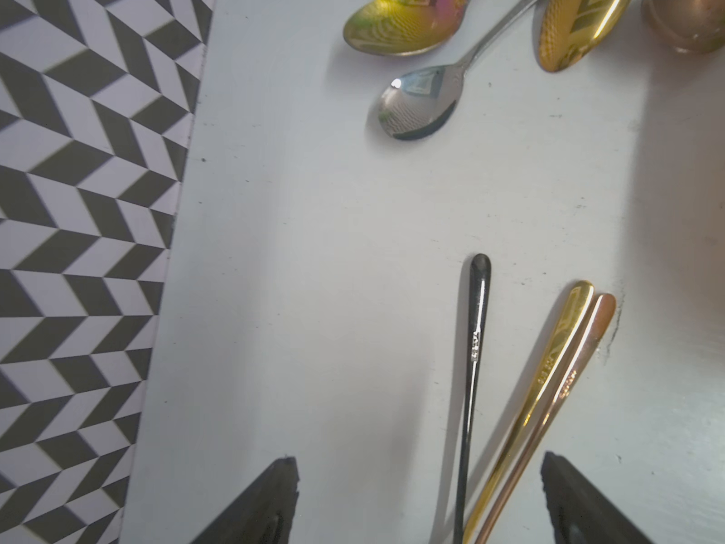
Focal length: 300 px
[request] Find the gripper-frame vertical offset from the pointing axis to the silver spoon near <418, 100>. In inches, please.
[reply] up by 3.9 in
[request] Distance from the end of the fingers to the gold spoon near <578, 21>, please. In inches, please.
[reply] about 8.2 in
[request] Is the gap between the fingertips and the rainbow-tinted metal spoon near <393, 27> smaller than 10 in? Return a boolean.
[reply] true
[request] What is the depth gap between the gripper fingertips and the silver spoon near <418, 100>, along the approach direction only? In inches, please.
[reply] about 5.8 in
[request] I need to line up with the silver spoon near <418, 100>. How far sideways? In inches, please.
[reply] right by 0.4 in
